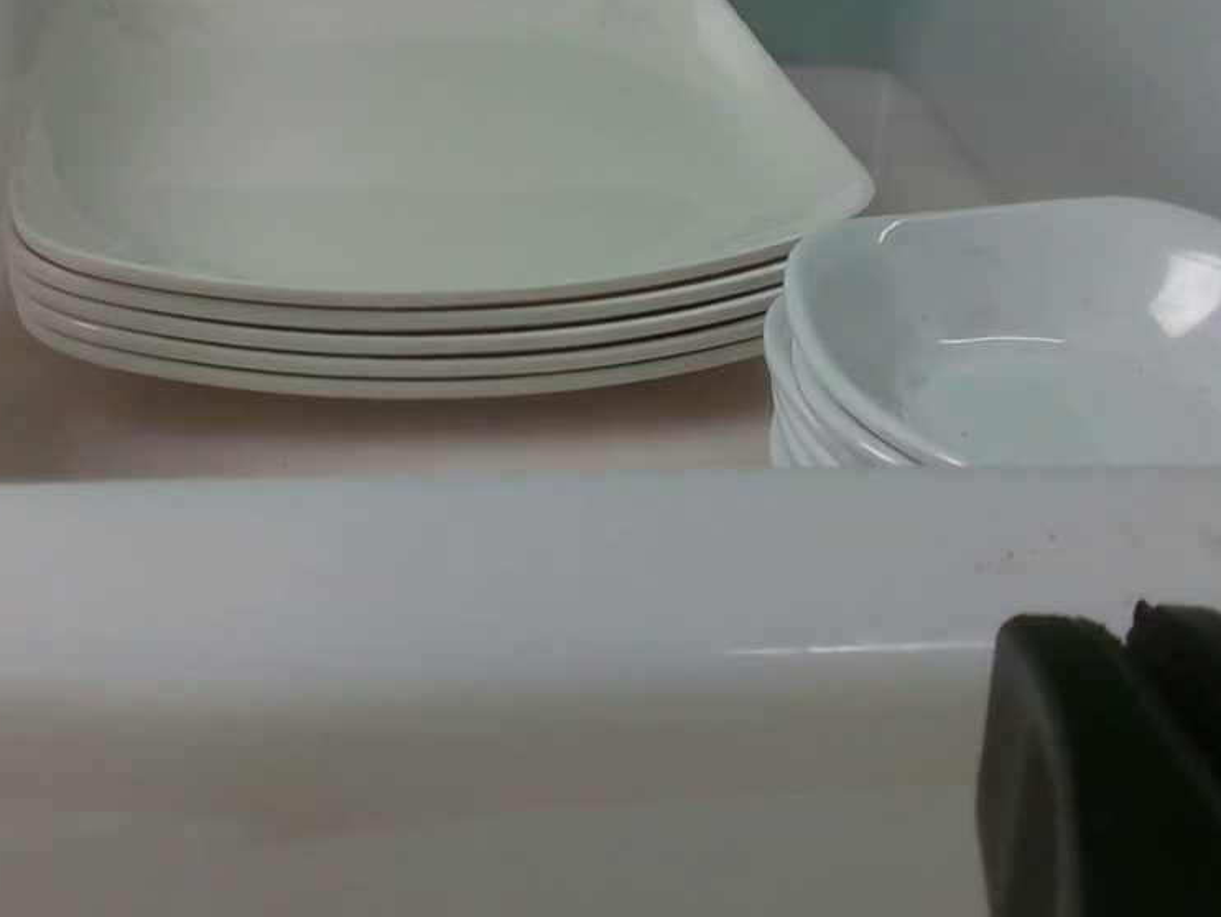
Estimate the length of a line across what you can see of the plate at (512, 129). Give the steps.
Physical size ≈ 22.3 cm
Edges: (23, 131), (824, 126)
Size in the image = √((824 − 23)² + (131 − 126)²) = 801 px
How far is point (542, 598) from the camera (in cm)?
11.1
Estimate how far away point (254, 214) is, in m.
0.41
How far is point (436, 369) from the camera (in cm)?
34.1
